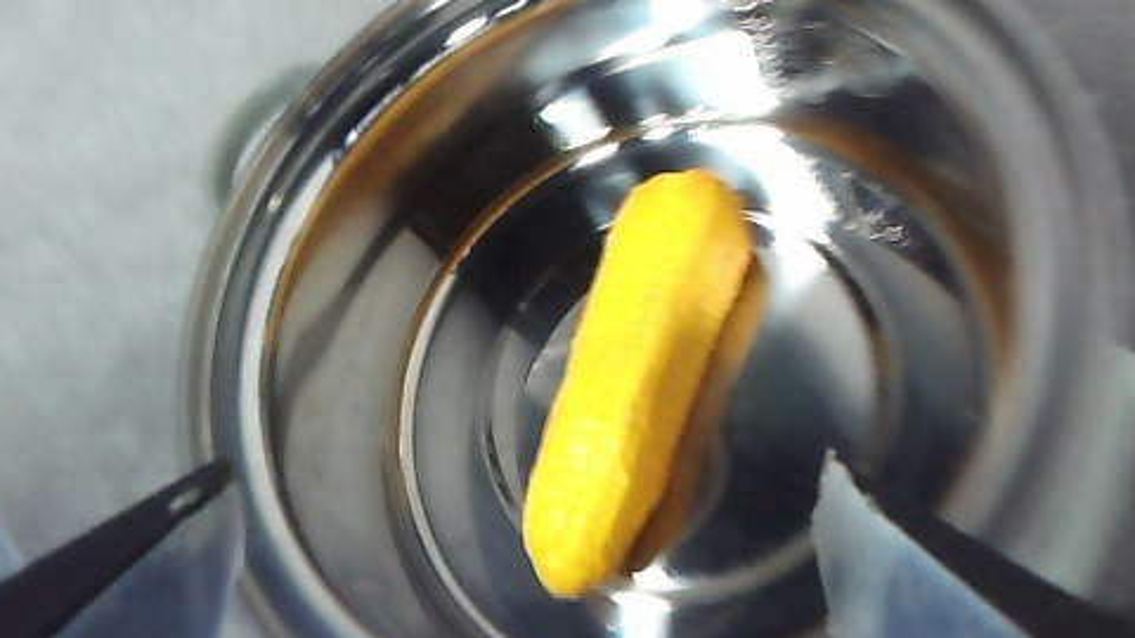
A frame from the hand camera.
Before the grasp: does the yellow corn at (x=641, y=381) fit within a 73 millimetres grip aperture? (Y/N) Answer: Y
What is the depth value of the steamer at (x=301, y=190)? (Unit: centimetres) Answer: 32.6 centimetres
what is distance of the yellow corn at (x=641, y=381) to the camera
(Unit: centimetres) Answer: 30.1 centimetres
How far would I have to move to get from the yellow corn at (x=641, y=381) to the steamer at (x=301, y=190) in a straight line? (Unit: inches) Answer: 4.7 inches
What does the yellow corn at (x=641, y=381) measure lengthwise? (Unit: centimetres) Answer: 13.4 centimetres
